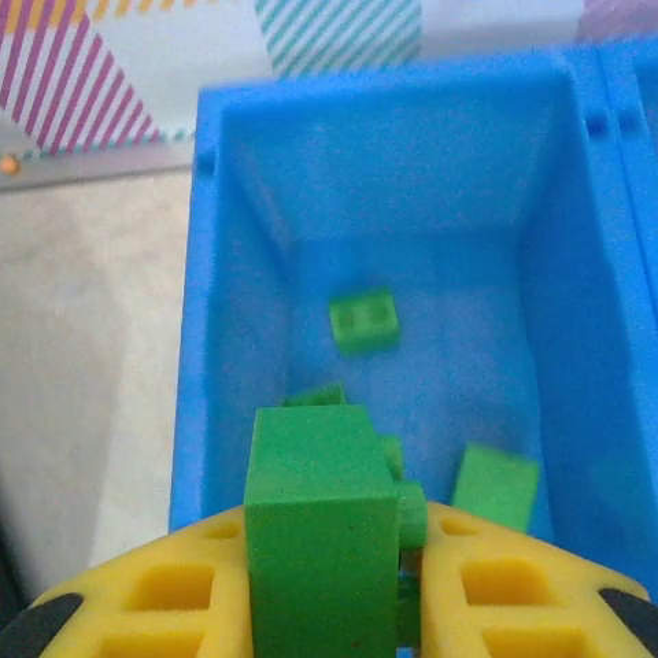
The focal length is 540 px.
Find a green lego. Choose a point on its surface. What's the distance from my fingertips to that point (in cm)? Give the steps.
Where the fingertips would meet: at (336, 534), depth ≈ 9.3 cm
Green lego: at (365, 325), depth ≈ 26.1 cm
Forward = object depth - fingertip depth = 26.1 - 9.3 = 16.8 cm
Right of the fingertips ≈ 1.5 cm
Down from the fingertips ≈ -3.8 cm
Total distance = sqrt(forward^2 + right^2 + down^2) = sqrt(16.8^2 + 1.5^2 + (-3.8)^2) = 17.3 cm
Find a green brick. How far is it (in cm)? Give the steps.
Location: (496, 483)
Edge pixels: (459, 476), (534, 498)
Apparent size = sqrt((534 - 459)^2 + (498 - 476)^2) = 78 px
Actual size ≈ 3.2 cm
Depth = focal length * actual size / apparent size = 540 * 3.2 / 78 = 22.2 cm
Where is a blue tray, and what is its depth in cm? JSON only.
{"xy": [466, 185], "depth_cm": 25.4}
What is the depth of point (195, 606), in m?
0.07
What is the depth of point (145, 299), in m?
0.32
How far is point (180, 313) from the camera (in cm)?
31.1
